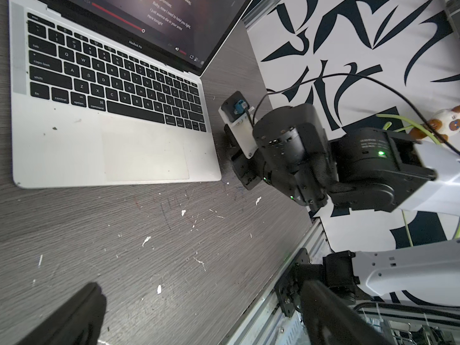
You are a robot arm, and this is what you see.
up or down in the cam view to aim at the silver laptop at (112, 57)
Up.
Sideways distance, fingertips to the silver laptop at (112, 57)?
Left by 126 mm.
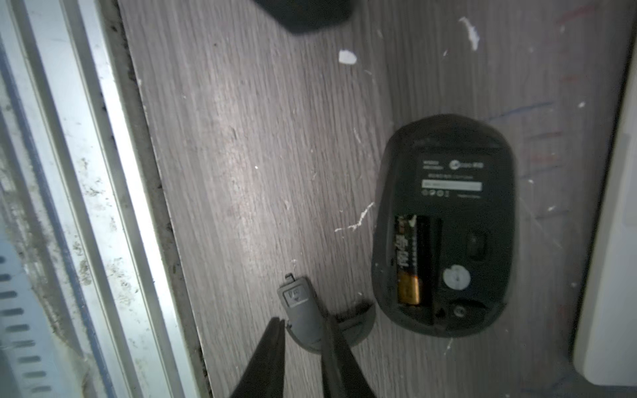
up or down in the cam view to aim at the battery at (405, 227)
Up.
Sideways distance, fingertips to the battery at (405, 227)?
Right by 43 mm.
